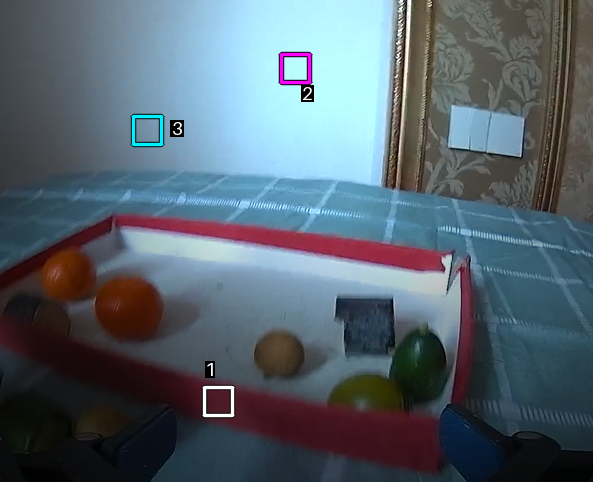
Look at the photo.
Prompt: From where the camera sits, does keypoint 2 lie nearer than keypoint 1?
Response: No.

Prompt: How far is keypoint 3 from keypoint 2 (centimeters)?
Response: 35.4 cm.

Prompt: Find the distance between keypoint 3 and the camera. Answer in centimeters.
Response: 95.0 cm.

